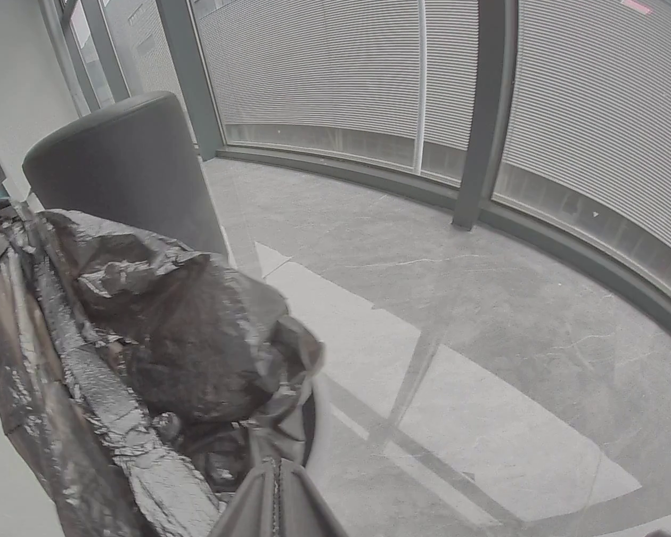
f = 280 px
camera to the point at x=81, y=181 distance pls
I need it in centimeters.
30.3 cm.

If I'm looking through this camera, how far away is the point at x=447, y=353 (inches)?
18.4 in.

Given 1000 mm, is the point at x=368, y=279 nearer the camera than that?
Yes.

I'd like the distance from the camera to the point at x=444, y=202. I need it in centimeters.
83.6 cm.

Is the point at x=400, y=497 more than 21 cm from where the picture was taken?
Yes.

